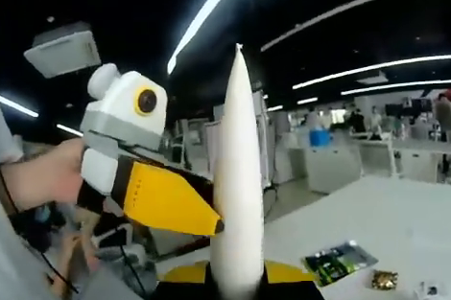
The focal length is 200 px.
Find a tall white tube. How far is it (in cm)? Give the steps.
Position in the image: (237, 264)
Endpoints: (217, 211), (262, 211)
Span in pixels = 262 - 217 = 45 px
True span: about 2.1 cm
Distance from the camera = focal length * true span / span in pixels = 200 * 2.1 / 45 = 9.3 cm
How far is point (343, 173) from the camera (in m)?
2.484
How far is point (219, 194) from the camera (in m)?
0.095
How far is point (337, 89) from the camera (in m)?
4.883
